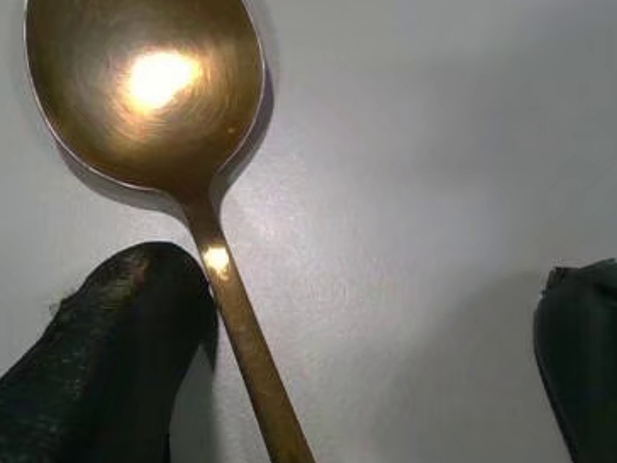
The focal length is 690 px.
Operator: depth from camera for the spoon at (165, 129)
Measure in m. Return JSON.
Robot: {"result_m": 0.110}
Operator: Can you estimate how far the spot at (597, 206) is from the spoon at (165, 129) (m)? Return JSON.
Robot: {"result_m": 0.072}
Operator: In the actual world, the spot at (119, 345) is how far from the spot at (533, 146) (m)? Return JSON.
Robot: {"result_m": 0.077}
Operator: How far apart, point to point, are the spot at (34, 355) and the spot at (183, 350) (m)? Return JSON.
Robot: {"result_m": 0.023}
